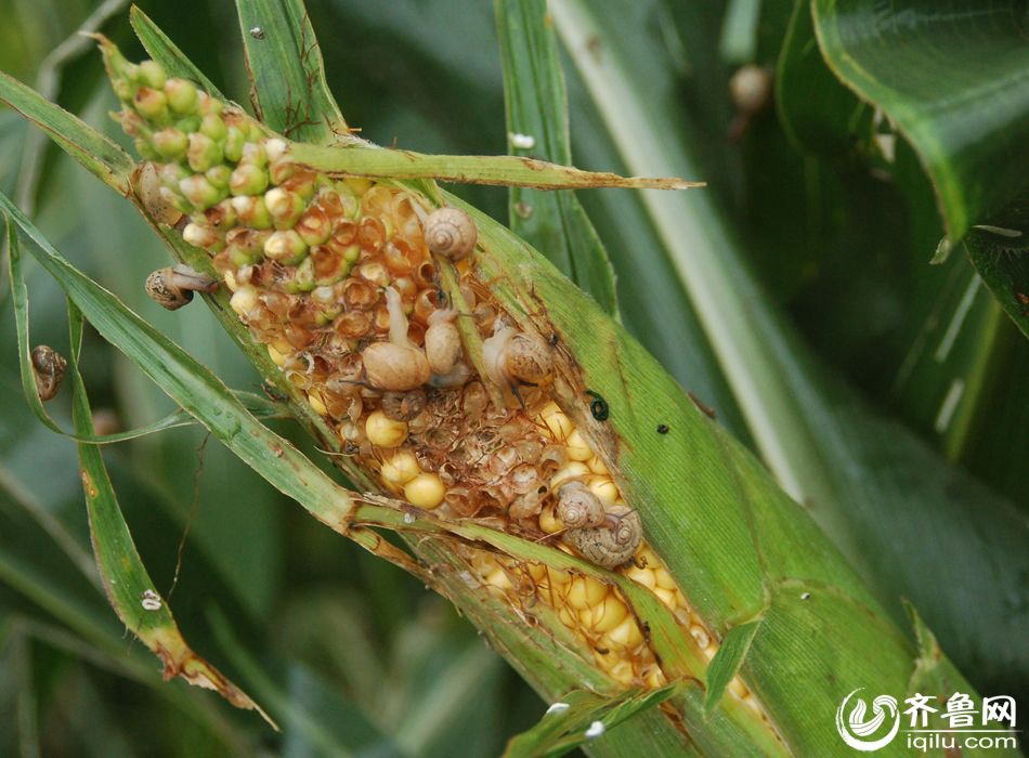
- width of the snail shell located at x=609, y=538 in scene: 1.4 cm
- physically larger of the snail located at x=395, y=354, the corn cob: The corn cob
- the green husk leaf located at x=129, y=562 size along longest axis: 9.4 cm
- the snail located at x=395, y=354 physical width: 1.1 cm
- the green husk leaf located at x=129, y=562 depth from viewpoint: 25.3 cm
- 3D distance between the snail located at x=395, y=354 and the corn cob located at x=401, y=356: 0.1 cm
